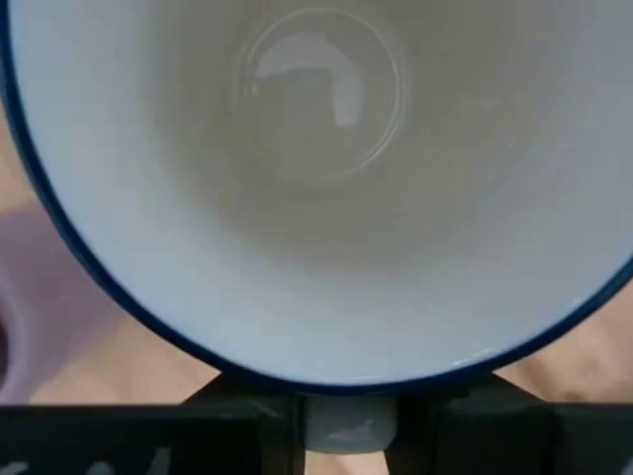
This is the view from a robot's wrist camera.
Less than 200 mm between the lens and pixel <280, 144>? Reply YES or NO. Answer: YES
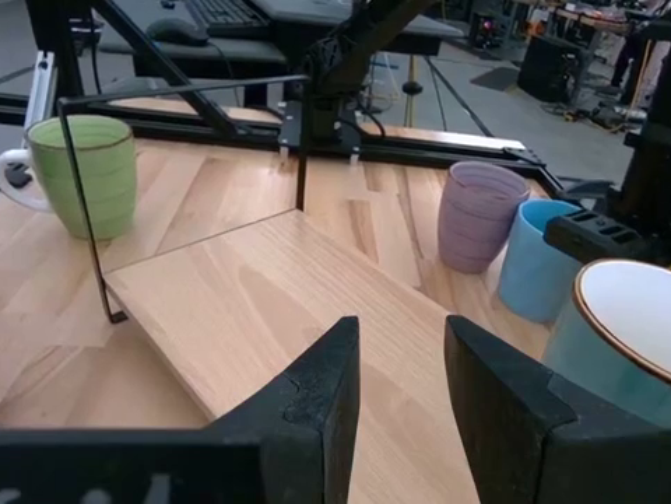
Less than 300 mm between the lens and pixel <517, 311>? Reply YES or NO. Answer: NO
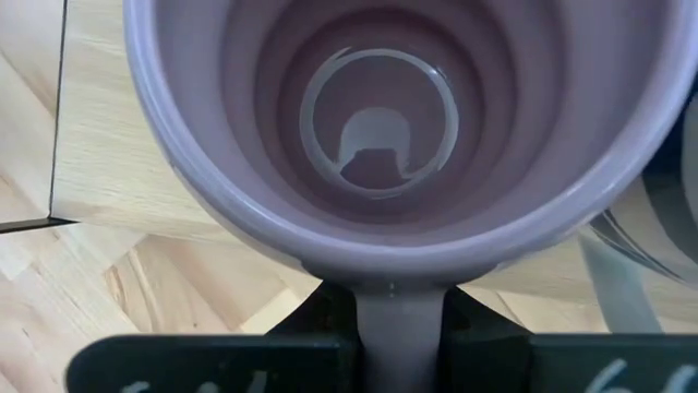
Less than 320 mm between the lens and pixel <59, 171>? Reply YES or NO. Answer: YES
